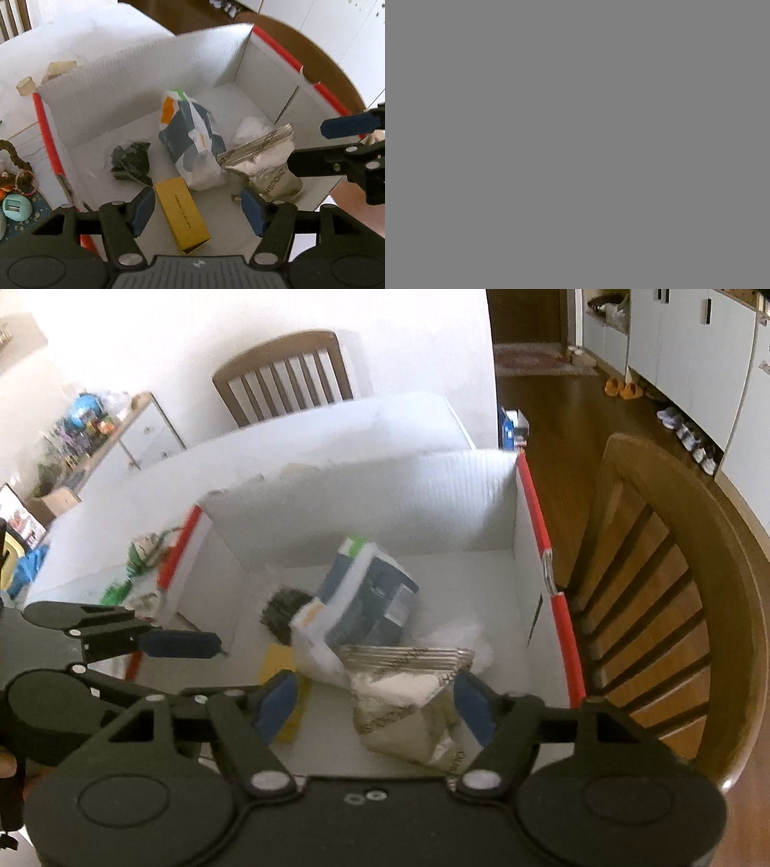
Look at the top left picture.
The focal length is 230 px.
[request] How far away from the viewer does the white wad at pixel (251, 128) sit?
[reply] Its depth is about 29.4cm.
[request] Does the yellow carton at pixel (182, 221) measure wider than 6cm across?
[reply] no
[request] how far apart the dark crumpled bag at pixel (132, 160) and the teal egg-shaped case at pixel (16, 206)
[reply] Straight line: 14.8cm.
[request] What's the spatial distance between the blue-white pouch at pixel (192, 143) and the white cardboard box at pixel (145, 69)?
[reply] About 9.8cm apart.
